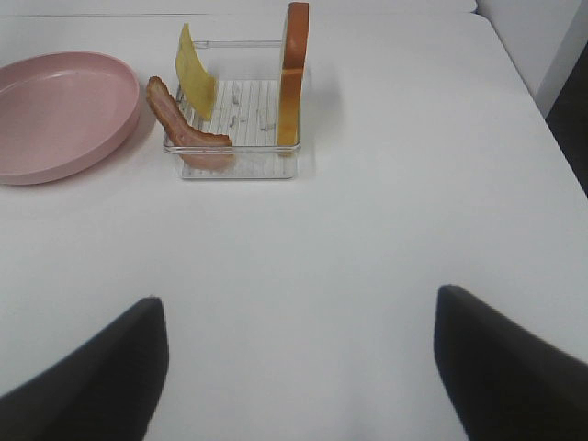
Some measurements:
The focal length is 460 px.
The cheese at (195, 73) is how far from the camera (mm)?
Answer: ~526 mm
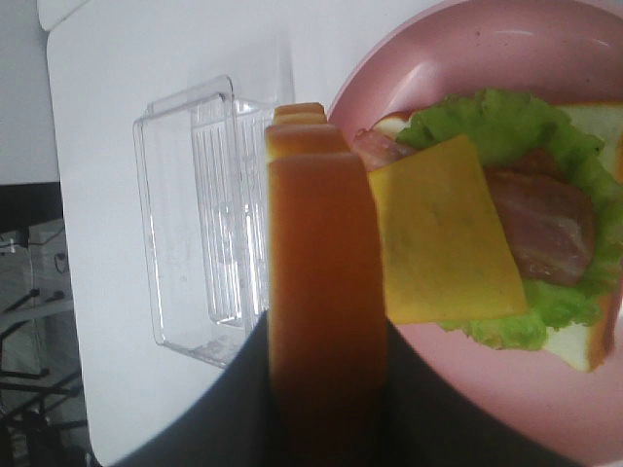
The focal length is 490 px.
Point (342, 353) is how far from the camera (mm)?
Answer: ~77 mm
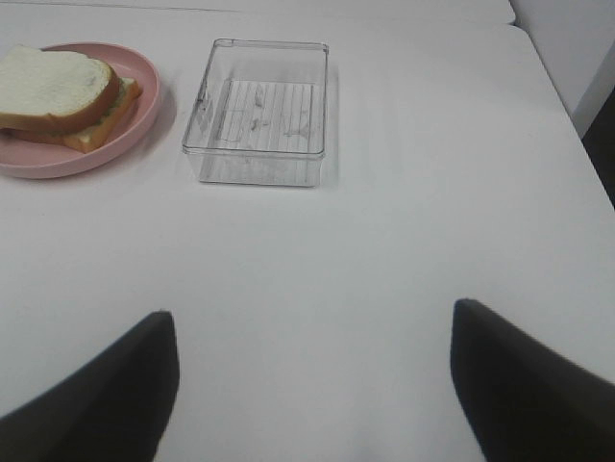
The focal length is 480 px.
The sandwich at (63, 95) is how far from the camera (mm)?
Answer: ~473 mm
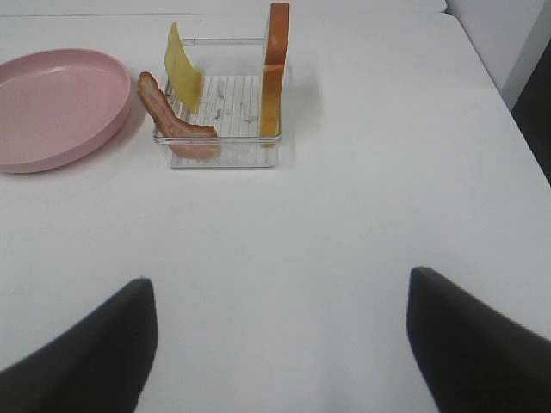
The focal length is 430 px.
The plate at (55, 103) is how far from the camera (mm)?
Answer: ~538 mm
